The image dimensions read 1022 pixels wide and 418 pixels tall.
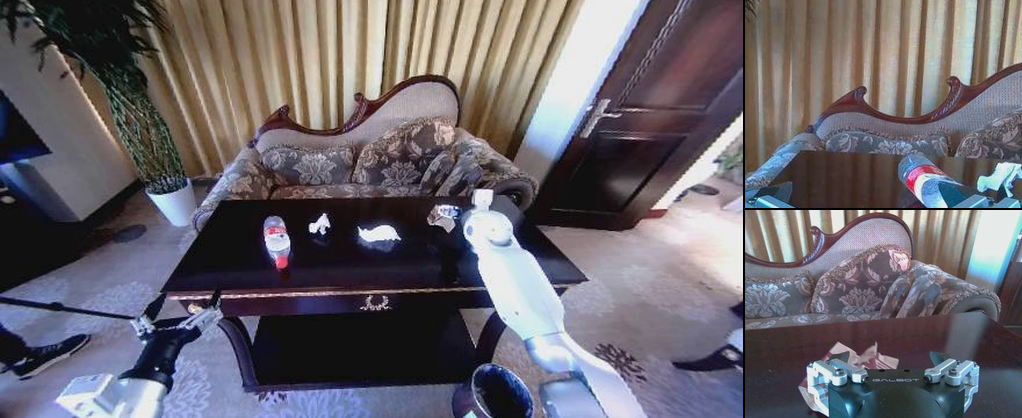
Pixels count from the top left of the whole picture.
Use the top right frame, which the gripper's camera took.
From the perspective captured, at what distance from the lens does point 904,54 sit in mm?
2455

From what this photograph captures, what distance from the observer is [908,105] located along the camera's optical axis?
2498 millimetres

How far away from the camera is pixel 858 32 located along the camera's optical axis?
7.955ft

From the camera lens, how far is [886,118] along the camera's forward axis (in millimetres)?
1948

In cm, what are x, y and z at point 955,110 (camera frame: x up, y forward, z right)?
(-3.8, 196.6, 43.6)

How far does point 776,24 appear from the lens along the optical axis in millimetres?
2392

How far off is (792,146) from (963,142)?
3.016 feet

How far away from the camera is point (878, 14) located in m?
2.419

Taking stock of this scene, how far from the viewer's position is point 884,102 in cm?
248.9

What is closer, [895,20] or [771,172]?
[771,172]

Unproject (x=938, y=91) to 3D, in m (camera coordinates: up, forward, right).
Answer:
(0.094, 2.479, 0.416)

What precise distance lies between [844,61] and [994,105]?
114.4 cm

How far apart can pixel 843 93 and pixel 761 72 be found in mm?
687

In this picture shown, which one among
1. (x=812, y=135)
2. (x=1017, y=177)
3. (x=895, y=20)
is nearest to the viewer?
(x=1017, y=177)

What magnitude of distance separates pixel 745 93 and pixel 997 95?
1866 millimetres

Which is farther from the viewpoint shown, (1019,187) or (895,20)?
(895,20)

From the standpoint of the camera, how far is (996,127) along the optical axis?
1729 mm

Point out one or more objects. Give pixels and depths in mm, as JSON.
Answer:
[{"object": "sofa", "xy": [968, 116], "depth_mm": 1922}]
